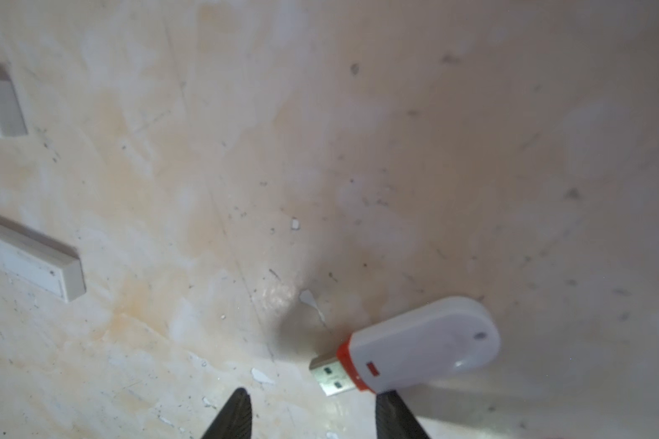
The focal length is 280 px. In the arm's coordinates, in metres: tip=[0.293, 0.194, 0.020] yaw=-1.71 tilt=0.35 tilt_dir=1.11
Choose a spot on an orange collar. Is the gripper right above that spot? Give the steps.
Orange collar: at (350, 367)
Spot straight below the gripper: (322, 381)
Error right in the picture ~ 0.010 m
Error up in the picture ~ 0.013 m
Picture right, in the arm's axes = (cos(yaw), sin(yaw)) = (cos(-1.71), sin(-1.71)) = (-0.139, -0.990)
Picture up, in the arm's axes = (-sin(yaw), cos(yaw)) = (0.990, -0.139)
Move = error right * picture right + error up * picture up = 0.010 * (-0.139, -0.990) + 0.013 * (0.990, -0.139) = (0.011, -0.012) m
Target = tip + move = (0.293, 0.194) + (0.011, -0.012) = (0.304, 0.182) m
Distance to move = sqrt(0.011**2 + (-0.012)**2) = 0.016 m
Lined up (within 0.02 m)? 0.016 < 0.02, so yes
